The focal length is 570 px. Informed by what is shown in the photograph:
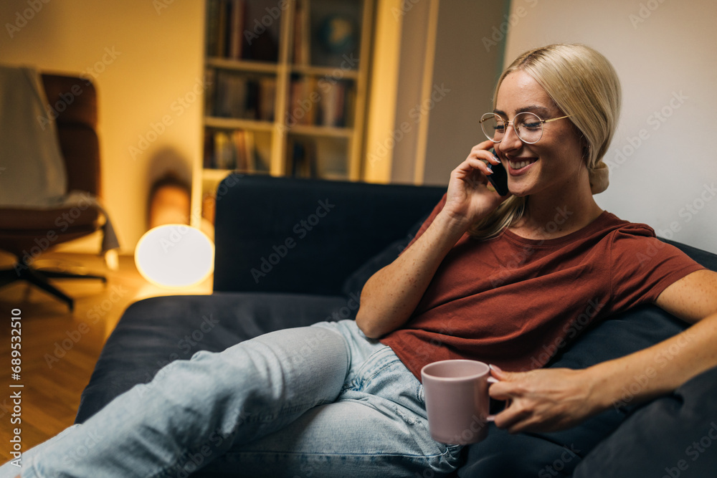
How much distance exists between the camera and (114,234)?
9.04 ft

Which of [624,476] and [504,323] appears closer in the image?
[624,476]

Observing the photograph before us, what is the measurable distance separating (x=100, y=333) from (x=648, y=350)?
2083 mm

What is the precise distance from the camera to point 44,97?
9.59 ft

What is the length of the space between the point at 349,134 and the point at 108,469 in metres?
2.96

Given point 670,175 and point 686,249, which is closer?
point 686,249

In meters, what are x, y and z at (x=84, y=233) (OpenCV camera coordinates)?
(-1.25, -0.02, 2.60)

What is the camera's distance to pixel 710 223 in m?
1.10

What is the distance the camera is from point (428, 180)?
258cm

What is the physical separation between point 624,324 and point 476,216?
0.31 meters

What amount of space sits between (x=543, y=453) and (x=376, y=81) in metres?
2.91

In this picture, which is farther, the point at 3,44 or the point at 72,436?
the point at 3,44

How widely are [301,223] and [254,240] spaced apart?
15cm

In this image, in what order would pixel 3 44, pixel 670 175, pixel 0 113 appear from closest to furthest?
1. pixel 670 175
2. pixel 0 113
3. pixel 3 44

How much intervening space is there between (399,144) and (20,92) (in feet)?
6.11

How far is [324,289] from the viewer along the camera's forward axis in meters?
1.81

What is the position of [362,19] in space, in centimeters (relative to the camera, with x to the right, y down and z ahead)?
(2, -133, 346)

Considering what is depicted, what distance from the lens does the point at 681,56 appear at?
3.87 ft

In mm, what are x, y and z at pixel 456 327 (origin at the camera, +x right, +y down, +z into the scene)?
(172, 155, 1002)

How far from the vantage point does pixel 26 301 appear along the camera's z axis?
2.57 metres

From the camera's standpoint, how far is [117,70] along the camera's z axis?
343cm

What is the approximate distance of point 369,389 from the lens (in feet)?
3.22

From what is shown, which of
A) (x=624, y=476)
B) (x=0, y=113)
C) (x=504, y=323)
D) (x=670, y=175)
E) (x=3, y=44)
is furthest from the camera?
(x=3, y=44)
